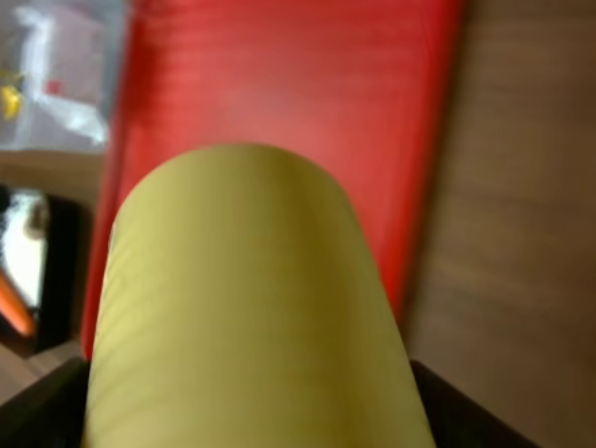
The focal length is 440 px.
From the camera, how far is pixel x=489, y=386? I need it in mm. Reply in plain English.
In this image, the depth of pixel x=489, y=386 is roughly 258 mm.
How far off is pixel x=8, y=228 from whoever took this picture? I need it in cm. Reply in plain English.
From the lens, pixel x=8, y=228 is about 53.7 cm away.
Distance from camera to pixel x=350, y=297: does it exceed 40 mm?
Yes.
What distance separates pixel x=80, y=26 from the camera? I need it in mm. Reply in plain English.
Seen from the camera, pixel x=80, y=26 lies at a depth of 379 mm.
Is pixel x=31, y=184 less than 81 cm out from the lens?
Yes.
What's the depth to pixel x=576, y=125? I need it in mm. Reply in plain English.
From the lens, pixel x=576, y=125 is about 242 mm away.
